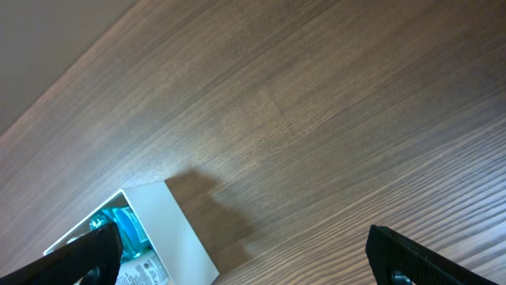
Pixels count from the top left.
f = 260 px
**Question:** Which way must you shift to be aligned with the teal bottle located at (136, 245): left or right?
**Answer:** Left

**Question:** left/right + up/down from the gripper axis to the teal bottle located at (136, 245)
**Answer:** Left: 6.1 in, down: 7.8 in

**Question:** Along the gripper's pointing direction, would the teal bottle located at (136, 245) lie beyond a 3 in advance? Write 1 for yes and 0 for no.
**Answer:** 1

